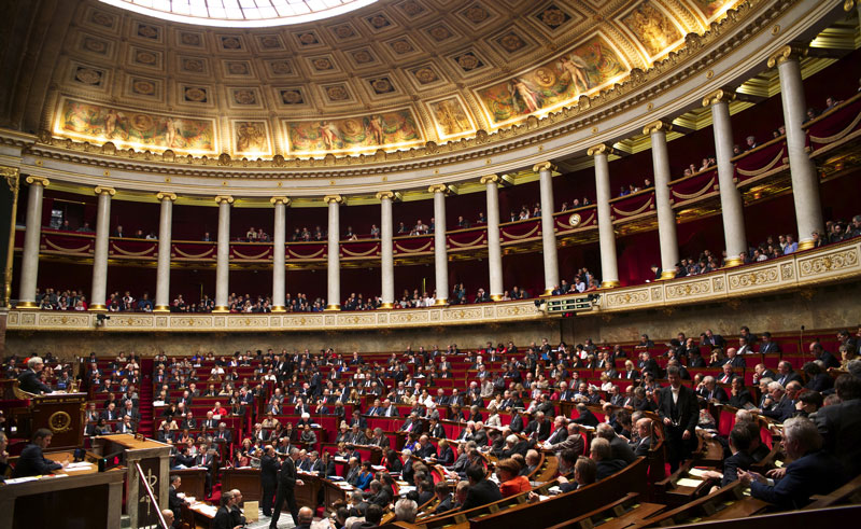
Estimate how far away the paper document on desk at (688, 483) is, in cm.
603.7
